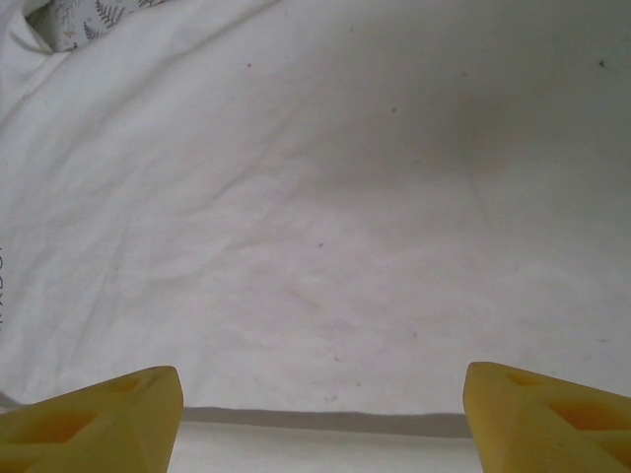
> camera to pixel (220, 119) distance pls
I need it in mm.
240 mm
> camera to pixel (354, 421) distance pls
I need it in mm.
195 mm
> Determine the distance from pixel (295, 382) to pixel (18, 183). I need it in mm.
295 mm
> What distance separates pixel (551, 204) from the camera? I need it in mm.
165 mm
